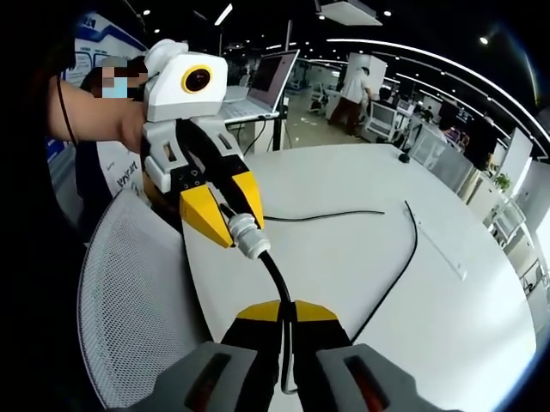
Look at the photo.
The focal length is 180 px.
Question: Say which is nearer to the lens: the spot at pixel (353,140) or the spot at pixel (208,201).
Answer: the spot at pixel (208,201)

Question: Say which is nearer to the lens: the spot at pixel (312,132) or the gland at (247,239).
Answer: the gland at (247,239)

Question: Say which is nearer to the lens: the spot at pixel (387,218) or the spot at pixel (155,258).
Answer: the spot at pixel (155,258)

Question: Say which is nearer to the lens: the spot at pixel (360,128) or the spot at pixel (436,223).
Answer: the spot at pixel (436,223)

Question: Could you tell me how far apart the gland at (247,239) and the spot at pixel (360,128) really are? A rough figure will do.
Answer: 3677 millimetres

